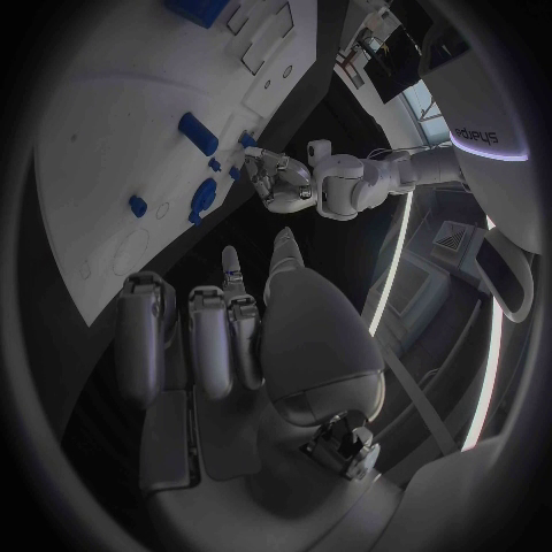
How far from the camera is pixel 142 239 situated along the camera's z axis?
0.163 metres

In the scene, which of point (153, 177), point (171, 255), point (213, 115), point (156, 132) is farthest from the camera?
point (171, 255)

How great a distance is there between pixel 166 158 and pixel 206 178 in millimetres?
142

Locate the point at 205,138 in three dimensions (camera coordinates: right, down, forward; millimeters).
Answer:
(-54, -90, 101)

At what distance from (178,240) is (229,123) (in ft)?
0.725

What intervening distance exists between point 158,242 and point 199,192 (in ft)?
0.315

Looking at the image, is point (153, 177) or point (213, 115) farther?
point (213, 115)

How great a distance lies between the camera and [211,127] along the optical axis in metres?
0.153

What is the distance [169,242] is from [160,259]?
36 mm

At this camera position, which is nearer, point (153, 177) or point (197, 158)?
point (153, 177)

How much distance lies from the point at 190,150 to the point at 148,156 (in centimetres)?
6.1

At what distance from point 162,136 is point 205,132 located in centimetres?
3.6

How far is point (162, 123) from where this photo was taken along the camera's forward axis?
7.9 centimetres

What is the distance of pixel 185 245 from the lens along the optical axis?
36.2cm

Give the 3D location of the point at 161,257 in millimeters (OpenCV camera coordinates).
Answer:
(-216, -30, 259)

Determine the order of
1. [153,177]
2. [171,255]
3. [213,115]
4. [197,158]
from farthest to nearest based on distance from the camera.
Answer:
[171,255]
[197,158]
[213,115]
[153,177]

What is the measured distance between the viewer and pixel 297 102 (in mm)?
345

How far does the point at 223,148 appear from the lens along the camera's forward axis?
207 millimetres

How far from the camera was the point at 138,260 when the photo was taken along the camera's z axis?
0.586 ft

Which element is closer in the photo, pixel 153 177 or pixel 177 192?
pixel 153 177

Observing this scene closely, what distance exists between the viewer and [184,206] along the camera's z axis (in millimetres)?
229

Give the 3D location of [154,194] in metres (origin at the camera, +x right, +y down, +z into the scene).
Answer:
(-0.124, -0.069, 0.129)

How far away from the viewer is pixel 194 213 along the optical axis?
10.45 inches
